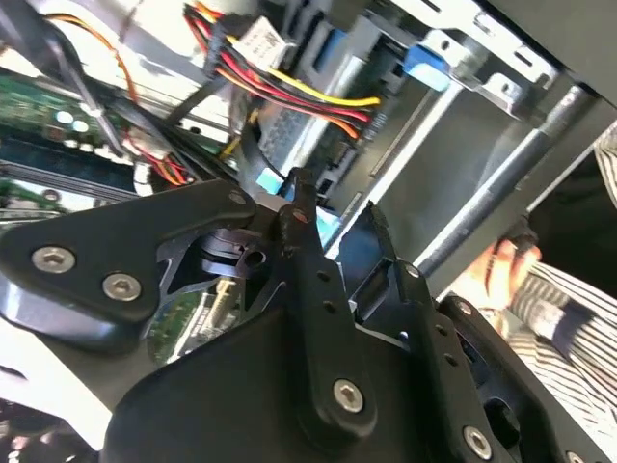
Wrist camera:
Work out how far the spot at <233, 58> is from the camera's viewpoint.
Answer:
5.4 inches.
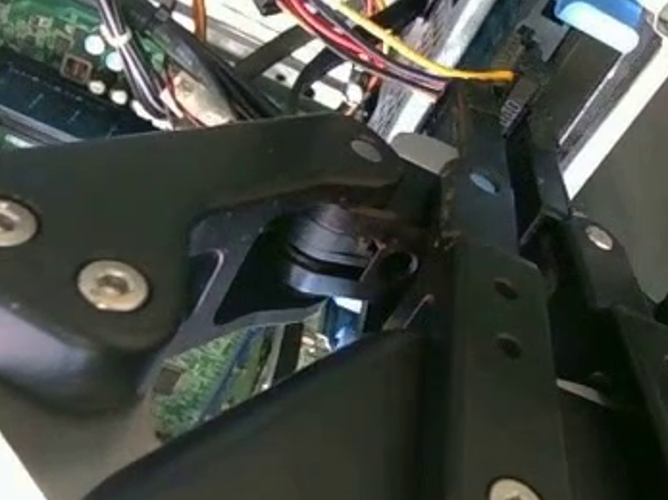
Work out how far the spot at <332, 124> is from the camera's viewpoint.
Answer:
4.4 inches.
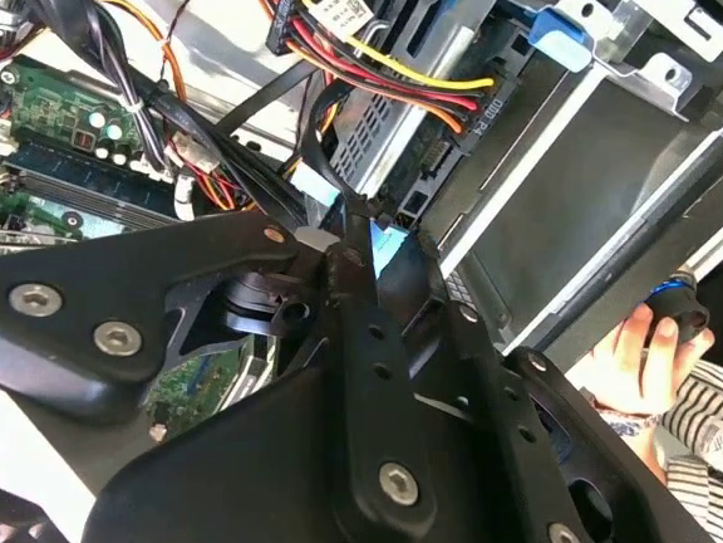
Work out how far the spot at <315, 504> is from the camera's viewpoint.
Answer:
2.5 inches.
